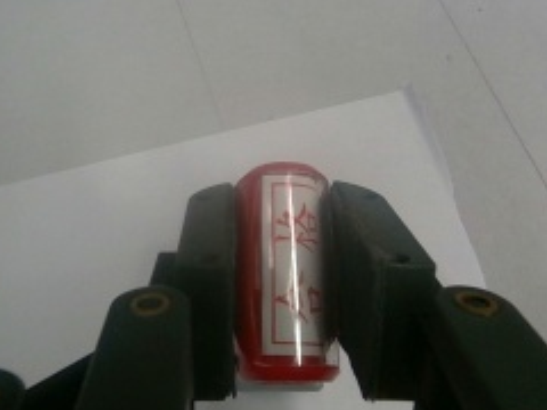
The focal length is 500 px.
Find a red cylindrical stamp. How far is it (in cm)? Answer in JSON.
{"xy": [288, 349], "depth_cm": 8.3}
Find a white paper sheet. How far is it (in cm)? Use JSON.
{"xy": [53, 238], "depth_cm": 14.2}
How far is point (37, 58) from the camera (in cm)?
16.3
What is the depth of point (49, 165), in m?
0.150
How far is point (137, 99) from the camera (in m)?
0.160
